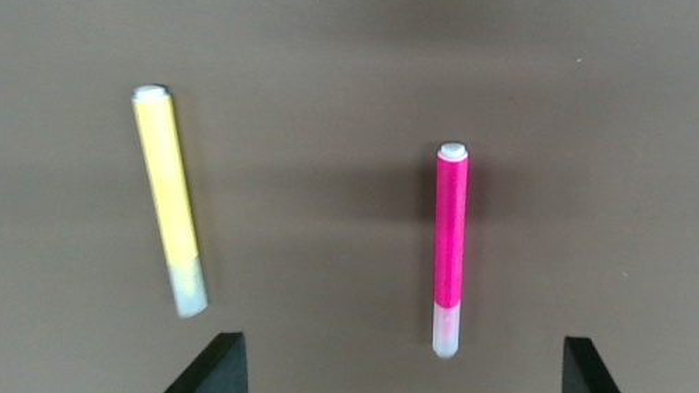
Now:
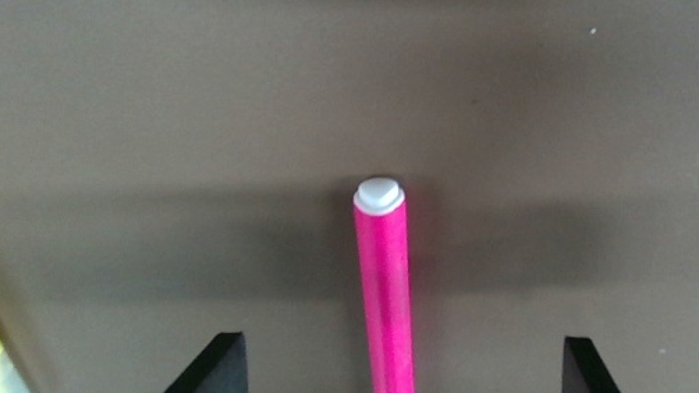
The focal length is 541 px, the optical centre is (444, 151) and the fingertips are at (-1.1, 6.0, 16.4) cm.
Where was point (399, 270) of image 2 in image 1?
[461, 201]
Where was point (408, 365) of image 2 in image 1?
[460, 273]
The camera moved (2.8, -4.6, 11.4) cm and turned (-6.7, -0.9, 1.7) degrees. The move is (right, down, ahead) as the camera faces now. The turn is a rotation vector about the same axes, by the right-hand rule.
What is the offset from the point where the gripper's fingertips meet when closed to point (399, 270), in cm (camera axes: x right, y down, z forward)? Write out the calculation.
Match in image 1: (461, 201)
Lens distortion: small
Without the rotation = (461, 201) rotated by (6.7, 0.9, -1.7) degrees = (470, 137)
Shift in y = 137 - 270 = -133 px
Pixels from centre = 137 - 151 = -14 px
Depth = (focal length × move down - pixels from centre × move ahead) / shift = (541 × (-4.6) - (-14) × 11.4) / (-133) = (-2488.6 - (-159.6)) / (-133) = -2329 / (-133) = 17.5 cm
Right of the camera = (x - centre x) × depth / focal length = (399 - 444) × 17.5 / 541 = -1.5 cm
Down from the camera = (y - centre y) × depth / focal length = (270 - 151) × 17.5 / 541 = 3.8 cm
Offset = (right, down, depth) - fingertips = (-1.5, 3.8, 17.5) - (-1.1, 6.0, 16.4) = (-0.4, -2.2, 1.1) cm
Between the fingers? no
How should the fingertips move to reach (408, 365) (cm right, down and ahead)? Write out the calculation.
Match in image 1: (460, 273)
Lens distortion: small
Without the rotation = (460, 273) rotated by (6.7, 0.9, -1.7) degrees = (471, 207)
Shift in y = 207 - 365 = -158 px
Pixels from centre = 207 - 151 = 56 px
Depth = (focal length × move down - pixels from centre × move ahead) / shift = (541 × (-4.6) - 56 × 11.4) / (-158) = (-2488.6 - 638.4) / (-158) = -3127 / (-158) = 19.8 cm
Right of the camera = (x - centre x) × depth / focal length = (408 - 444) × 19.8 / 541 = -1.3 cm
Down from the camera = (y - centre y) × depth / focal length = (365 - 151) × 19.8 / 541 = 7.8 cm
Offset = (right, down, depth) - fingertips = (-1.3, 7.8, 19.8) - (-1.1, 6.0, 16.4) = (-0.2, 1.8, 3.4) cm
Between the fingers? no
